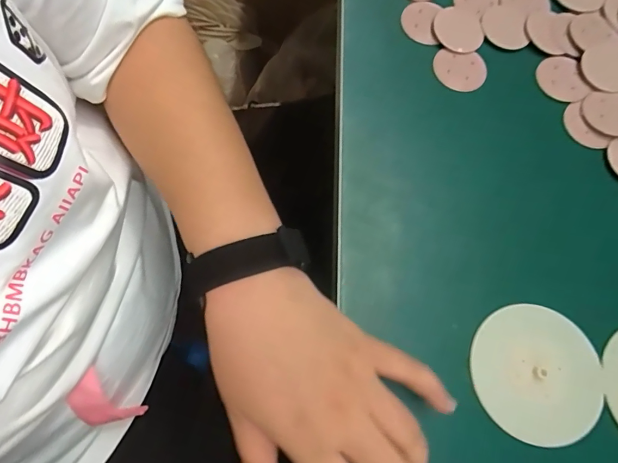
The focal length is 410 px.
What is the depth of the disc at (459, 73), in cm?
33.9
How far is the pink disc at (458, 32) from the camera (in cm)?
34.6
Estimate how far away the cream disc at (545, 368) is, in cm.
27.3
